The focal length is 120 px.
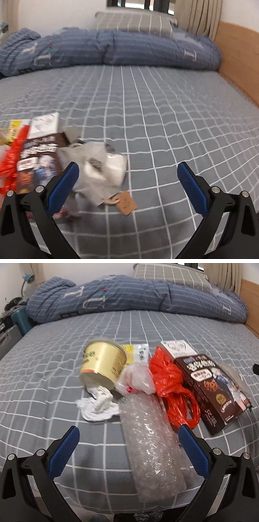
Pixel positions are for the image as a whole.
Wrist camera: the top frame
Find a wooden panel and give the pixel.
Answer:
[254, 74]

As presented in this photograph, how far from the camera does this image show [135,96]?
1.300 feet

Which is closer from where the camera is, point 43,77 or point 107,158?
point 107,158

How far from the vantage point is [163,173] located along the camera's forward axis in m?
0.214

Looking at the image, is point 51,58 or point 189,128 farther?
point 51,58

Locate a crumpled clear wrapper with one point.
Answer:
[99,166]

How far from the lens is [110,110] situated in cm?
32.9

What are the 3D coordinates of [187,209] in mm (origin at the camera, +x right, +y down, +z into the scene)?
(99, 136, 159)

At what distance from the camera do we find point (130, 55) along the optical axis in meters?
0.606

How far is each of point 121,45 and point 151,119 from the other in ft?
1.711

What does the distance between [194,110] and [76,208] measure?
40.8 cm

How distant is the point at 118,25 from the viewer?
24.36 inches

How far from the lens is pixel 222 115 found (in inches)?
14.23

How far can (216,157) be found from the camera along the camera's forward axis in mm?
235

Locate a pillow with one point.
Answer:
[134,21]

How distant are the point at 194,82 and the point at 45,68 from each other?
936mm

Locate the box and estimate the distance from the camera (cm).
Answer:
(36,159), 15.0 cm

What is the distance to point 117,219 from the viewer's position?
0.147m

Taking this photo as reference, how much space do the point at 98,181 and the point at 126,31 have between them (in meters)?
0.860

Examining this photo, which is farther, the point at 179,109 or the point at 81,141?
the point at 179,109

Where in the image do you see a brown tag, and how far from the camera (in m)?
(126, 203), 0.167 m

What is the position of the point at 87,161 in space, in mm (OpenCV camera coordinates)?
(-61, 46, 168)
